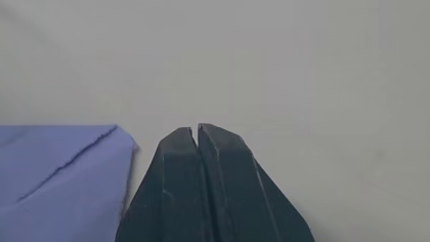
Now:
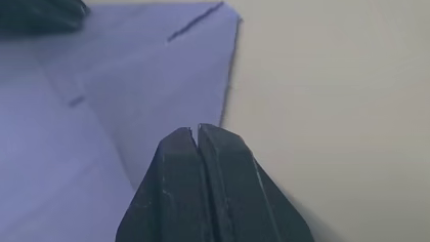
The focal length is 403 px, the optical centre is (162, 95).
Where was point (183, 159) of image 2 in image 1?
on the gripper
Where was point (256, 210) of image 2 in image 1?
on the gripper
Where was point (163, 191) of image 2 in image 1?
on the gripper
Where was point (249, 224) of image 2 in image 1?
on the gripper
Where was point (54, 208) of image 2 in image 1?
out of view
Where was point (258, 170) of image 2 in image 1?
on the gripper
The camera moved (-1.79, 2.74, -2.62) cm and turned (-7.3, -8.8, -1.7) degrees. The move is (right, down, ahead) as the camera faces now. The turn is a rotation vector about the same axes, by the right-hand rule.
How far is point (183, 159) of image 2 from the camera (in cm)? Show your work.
In image 1: it moves with the camera, so can't triangulate
Estimated depth ≈ 7.3 cm
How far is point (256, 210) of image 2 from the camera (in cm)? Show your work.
In image 1: it moves with the camera, so can't triangulate
Estimated depth ≈ 6.4 cm
